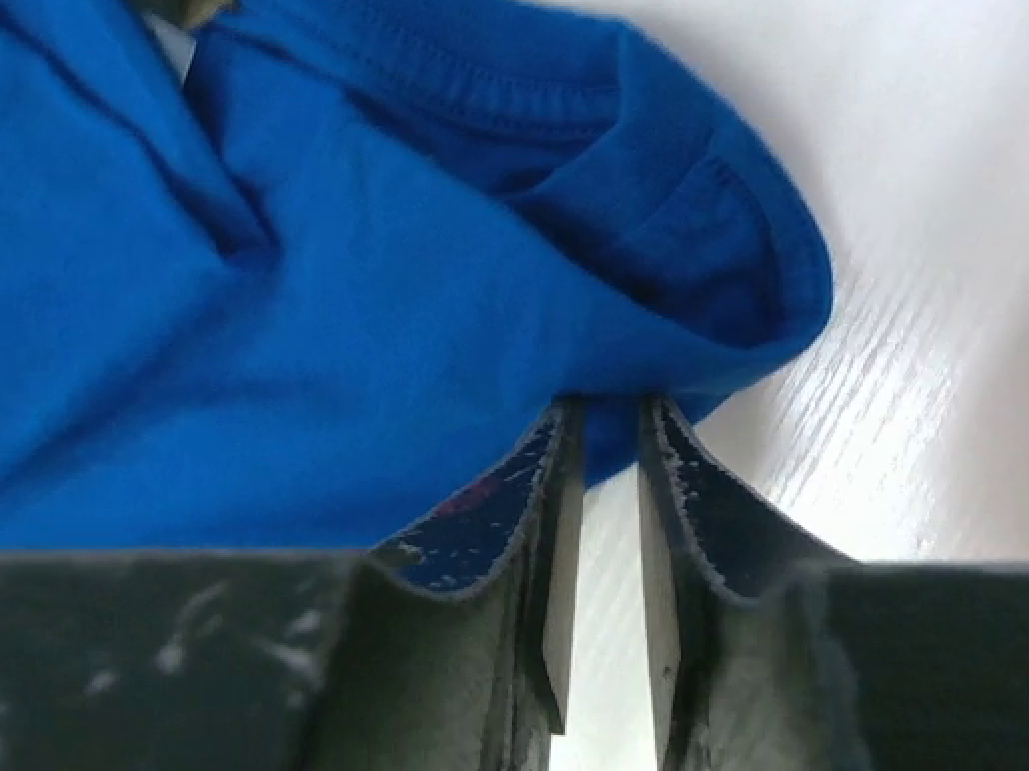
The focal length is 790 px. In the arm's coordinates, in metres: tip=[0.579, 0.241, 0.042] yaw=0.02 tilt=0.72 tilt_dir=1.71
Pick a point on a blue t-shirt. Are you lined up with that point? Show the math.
Blue t-shirt: pixel (424, 204)
Where the gripper would land if lowered vertically: (611, 406)
Offset right in the picture ≈ -0.032 m
Offset up in the picture ≈ 0.038 m
Picture right, in the arm's axes = (cos(yaw), sin(yaw)) = (cos(0.02), sin(0.02)) = (1.000, 0.020)
Picture up, in the arm's axes = (-sin(yaw), cos(yaw)) = (-0.020, 1.000)
Move = offset right × picture right + offset up × picture up = -0.032 × (1.000, 0.020) + 0.038 × (-0.020, 1.000) = (-0.033, 0.037) m
New position = tip + move = (0.579, 0.241) + (-0.033, 0.037) = (0.546, 0.278) m
Distance to move = √((-0.033)² + 0.037²) = 0.050 m
Lined up (within 0.02 m)? 0.050 ≥ 0.02, so no
